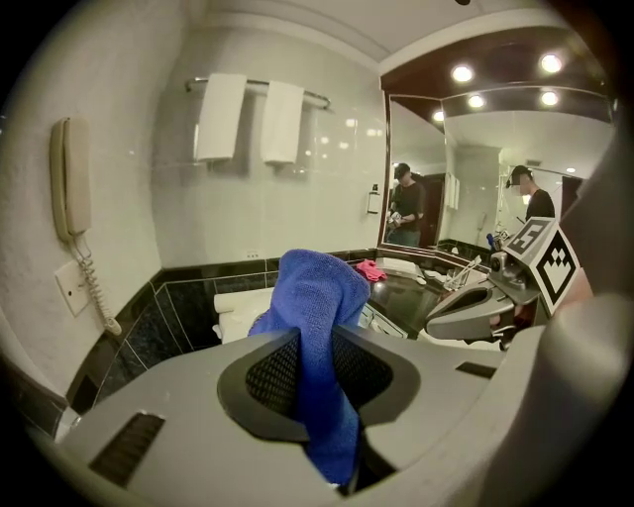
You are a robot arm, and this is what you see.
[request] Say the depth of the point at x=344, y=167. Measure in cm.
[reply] Looks like 69.6 centimetres.
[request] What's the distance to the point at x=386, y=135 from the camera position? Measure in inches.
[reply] Roughly 29.2 inches from the viewpoint.
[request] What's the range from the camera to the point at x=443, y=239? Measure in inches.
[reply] Looks like 30.7 inches.
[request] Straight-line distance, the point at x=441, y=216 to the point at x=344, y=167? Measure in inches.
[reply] About 26.5 inches.
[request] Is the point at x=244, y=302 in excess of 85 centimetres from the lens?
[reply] No.
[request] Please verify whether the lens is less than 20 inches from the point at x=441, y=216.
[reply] No.
